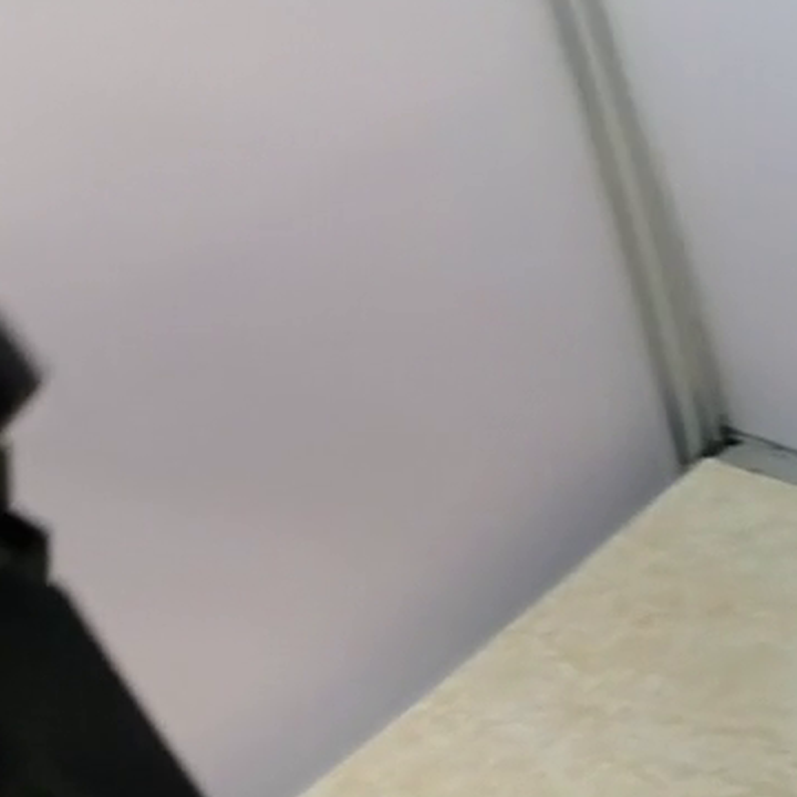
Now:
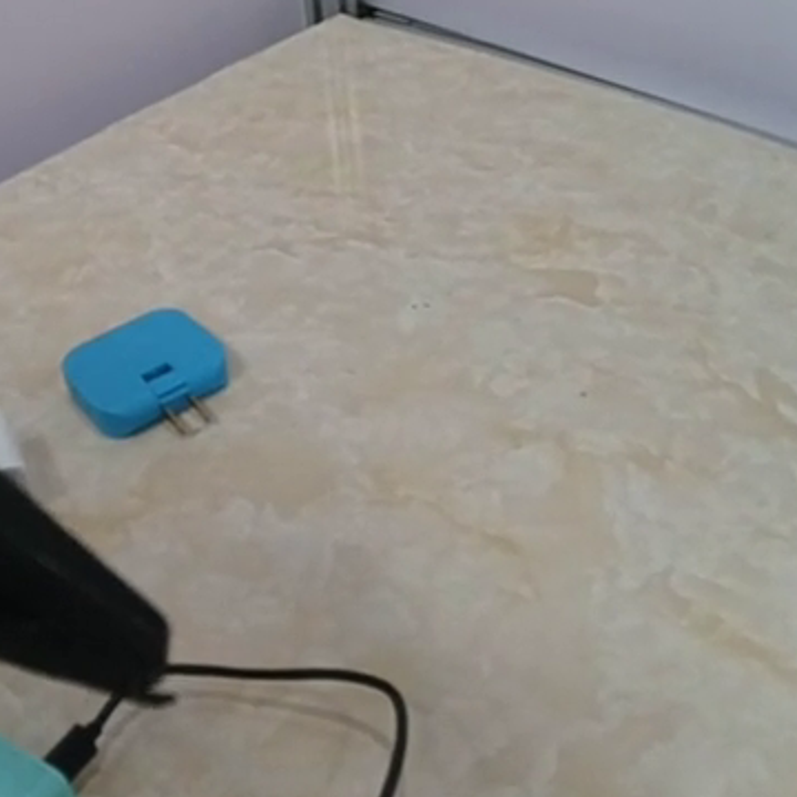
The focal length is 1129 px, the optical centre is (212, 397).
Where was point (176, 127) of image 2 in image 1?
[562, 636]
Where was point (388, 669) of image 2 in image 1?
out of view
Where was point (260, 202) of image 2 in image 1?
[662, 746]
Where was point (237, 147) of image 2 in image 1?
[630, 665]
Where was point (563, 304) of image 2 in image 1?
out of view
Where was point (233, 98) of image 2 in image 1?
[615, 592]
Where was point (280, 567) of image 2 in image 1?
out of view
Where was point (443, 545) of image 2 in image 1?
out of view
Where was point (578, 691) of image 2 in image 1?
out of view
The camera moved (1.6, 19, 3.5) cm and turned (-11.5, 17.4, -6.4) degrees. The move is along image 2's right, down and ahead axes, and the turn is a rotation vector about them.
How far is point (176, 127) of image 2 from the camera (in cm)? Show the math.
Same point in image 1: (562, 636)
Lens distortion: too large to triangulate
Estimated depth ≈ 70.9 cm
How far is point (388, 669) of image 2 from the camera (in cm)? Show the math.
Same point in image 1: out of view, so can't triangulate
Estimated depth ≈ 37.2 cm
